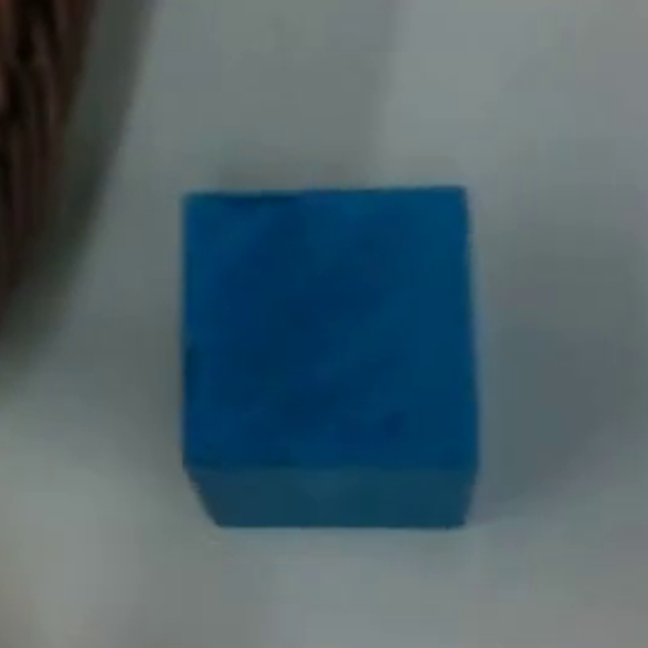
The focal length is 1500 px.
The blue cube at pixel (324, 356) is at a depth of 25 cm.
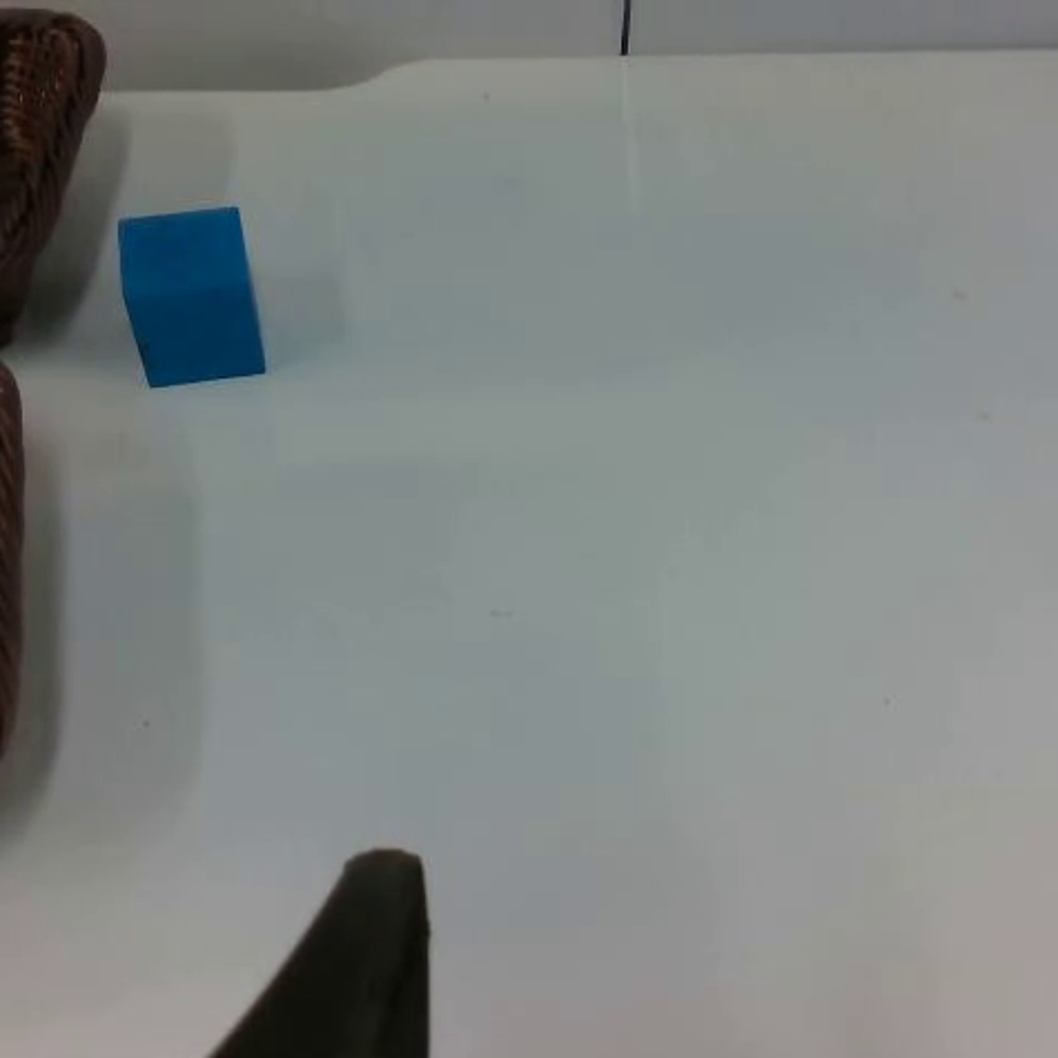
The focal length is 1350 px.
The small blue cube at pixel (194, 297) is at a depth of 53 cm.
